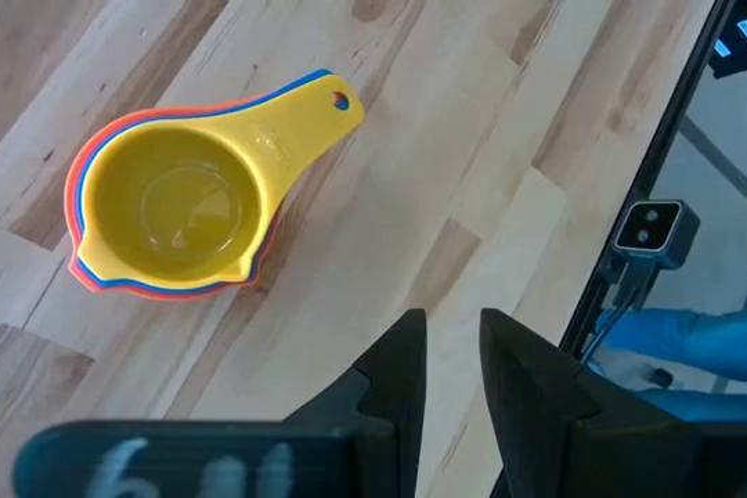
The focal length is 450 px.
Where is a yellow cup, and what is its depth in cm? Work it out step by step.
Pixel: (184, 174)
Edges: (199, 108), (239, 281)
Size in the image = sqrt((239 - 199)^2 + (281 - 108)^2) = 178 px
Actual size ≈ 7.8 cm
Depth = focal length * actual size / size in the image = 450 * 7.8 / 178 = 19.7 cm
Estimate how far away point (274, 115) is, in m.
0.207
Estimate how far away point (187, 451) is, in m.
0.035
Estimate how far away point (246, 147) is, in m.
0.201
